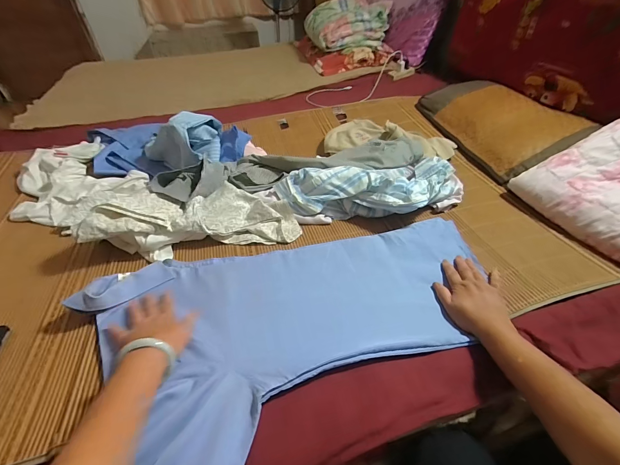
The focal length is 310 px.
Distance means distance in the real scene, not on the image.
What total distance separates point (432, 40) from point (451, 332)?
59.68 inches

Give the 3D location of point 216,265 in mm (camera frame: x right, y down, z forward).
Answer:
(-197, 70, 647)

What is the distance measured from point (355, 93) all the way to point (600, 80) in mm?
879

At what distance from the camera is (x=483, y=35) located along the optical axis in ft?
3.97

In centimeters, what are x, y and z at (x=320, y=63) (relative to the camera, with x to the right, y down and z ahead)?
(5.7, -93.8, 170.3)

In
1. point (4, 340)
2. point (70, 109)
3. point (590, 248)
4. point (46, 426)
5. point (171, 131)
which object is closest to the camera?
point (46, 426)

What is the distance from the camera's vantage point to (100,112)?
1.42m

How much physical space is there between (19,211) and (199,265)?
523 mm

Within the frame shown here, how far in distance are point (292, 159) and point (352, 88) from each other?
873 millimetres

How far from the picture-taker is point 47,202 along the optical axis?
2.624 ft

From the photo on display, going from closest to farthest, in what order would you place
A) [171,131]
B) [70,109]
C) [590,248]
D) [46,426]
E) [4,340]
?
[46,426], [4,340], [590,248], [171,131], [70,109]

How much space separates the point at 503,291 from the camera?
57.1 centimetres

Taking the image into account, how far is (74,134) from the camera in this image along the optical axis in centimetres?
117.6

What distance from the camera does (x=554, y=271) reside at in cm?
59.4

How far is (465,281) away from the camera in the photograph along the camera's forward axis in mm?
577

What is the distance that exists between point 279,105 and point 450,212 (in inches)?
36.23

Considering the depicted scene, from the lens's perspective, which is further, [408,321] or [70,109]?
[70,109]

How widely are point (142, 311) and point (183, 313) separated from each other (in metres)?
0.07

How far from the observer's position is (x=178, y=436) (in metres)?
0.40

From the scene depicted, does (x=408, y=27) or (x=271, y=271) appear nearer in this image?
(x=271, y=271)

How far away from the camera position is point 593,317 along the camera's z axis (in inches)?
20.70

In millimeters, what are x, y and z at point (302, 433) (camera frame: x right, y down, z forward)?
(-11, 288, 440)

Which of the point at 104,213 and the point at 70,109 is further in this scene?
the point at 70,109
